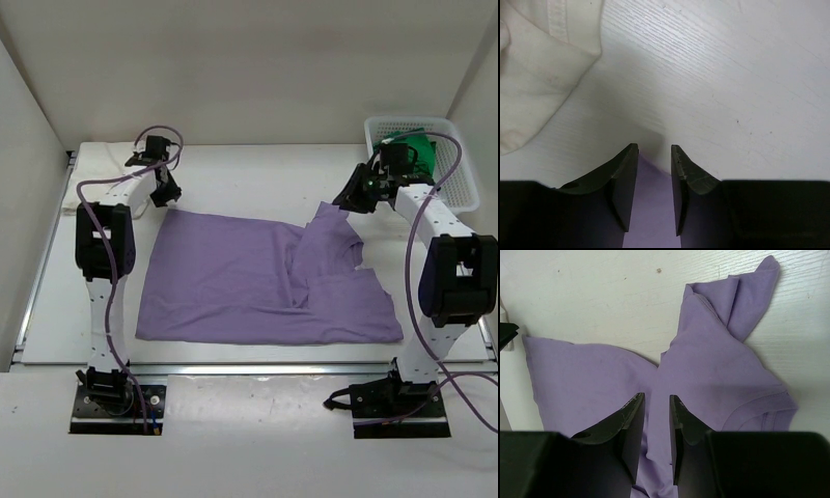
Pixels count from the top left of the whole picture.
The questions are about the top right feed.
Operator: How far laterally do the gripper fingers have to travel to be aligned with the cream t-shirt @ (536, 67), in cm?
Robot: left: 7.3 centimeters
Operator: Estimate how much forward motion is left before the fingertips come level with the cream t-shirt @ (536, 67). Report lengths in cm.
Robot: around 2.6 centimeters
